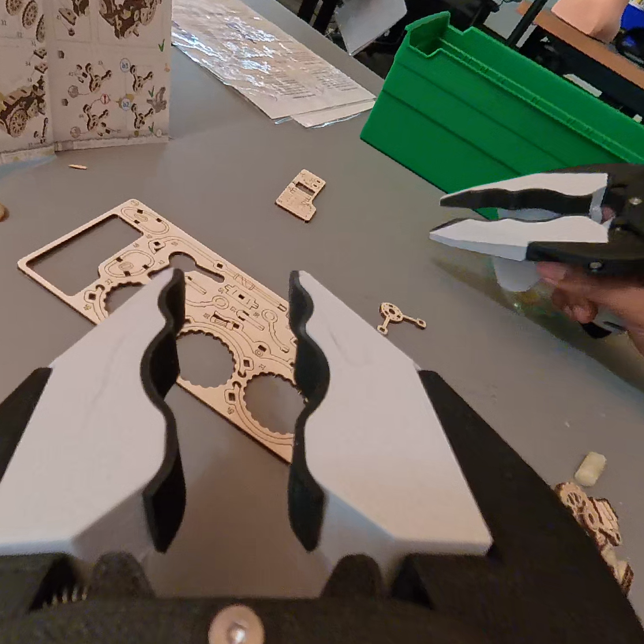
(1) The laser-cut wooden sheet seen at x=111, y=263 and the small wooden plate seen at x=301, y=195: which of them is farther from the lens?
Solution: small wooden plate
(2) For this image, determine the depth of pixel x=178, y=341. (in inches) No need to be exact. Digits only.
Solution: 9
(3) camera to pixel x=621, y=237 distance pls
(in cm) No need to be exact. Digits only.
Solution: 31
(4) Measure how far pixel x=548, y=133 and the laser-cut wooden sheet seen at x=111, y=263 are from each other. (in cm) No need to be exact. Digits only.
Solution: 38
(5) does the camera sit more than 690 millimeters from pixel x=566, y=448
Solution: Nope
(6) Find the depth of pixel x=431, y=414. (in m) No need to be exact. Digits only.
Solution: 0.09
